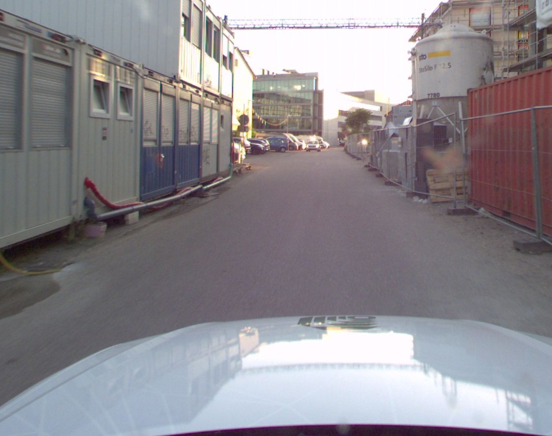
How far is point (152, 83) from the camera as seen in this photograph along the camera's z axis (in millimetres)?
10479

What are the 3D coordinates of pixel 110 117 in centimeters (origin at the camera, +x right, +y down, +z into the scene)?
(-288, -179, 867)

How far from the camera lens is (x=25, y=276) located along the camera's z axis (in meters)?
6.39

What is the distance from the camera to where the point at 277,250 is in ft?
24.1

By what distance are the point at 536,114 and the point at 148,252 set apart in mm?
6280

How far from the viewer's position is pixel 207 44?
1497 centimetres

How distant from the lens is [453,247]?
701cm

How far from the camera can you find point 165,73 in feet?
38.6

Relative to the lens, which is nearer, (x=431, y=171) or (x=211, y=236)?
(x=211, y=236)

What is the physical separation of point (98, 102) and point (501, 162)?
23.6 feet

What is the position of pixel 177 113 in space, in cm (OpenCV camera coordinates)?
(-249, -271, 1241)

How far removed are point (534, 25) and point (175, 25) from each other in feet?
55.2

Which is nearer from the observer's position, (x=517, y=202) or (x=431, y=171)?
(x=517, y=202)

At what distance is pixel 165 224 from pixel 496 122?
6851 mm

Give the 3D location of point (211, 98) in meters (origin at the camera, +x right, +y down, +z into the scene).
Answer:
(-2.17, -4.08, 16.30)

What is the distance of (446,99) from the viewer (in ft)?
43.2

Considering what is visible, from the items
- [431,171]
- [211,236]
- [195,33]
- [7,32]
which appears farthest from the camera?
[195,33]

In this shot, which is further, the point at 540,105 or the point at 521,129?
the point at 521,129

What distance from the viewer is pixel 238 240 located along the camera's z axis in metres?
8.23

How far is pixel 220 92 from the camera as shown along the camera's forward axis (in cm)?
1716

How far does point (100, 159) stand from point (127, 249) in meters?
1.68

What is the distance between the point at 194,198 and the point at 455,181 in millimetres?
7075

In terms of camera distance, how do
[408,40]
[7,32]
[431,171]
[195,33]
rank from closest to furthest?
[7,32] < [431,171] < [195,33] < [408,40]
